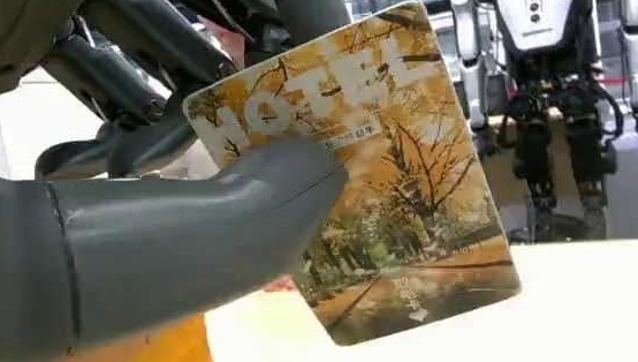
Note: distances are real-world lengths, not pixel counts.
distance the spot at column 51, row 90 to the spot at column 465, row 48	5.1 feet
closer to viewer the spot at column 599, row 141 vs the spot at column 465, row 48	the spot at column 599, row 141
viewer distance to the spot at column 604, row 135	5.0 feet
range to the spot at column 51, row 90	1.6 feet
